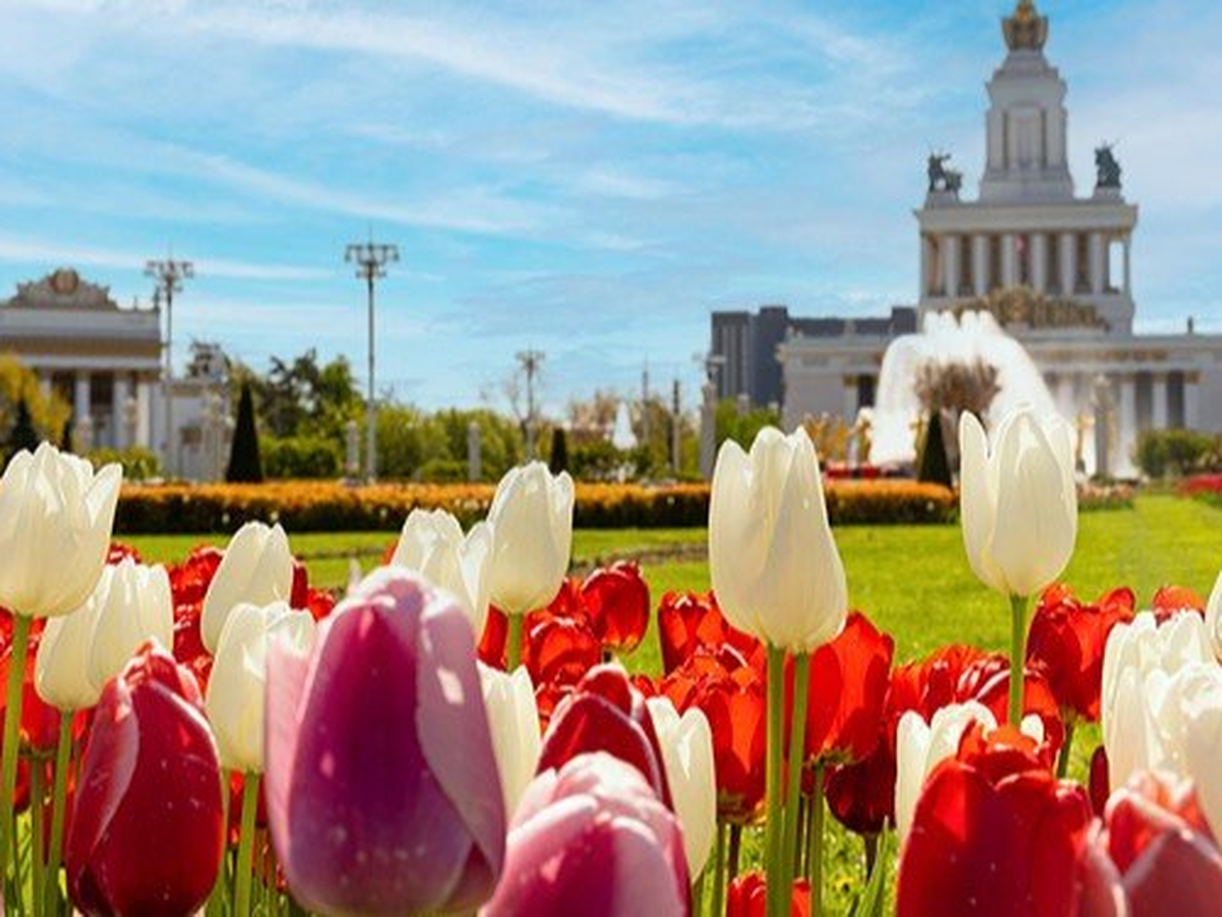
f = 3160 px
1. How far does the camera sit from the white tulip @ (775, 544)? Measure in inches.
Approximately 39.1 inches.
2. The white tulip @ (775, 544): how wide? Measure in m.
0.040 meters
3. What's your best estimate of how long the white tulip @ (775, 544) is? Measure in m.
Roughly 0.071 meters.
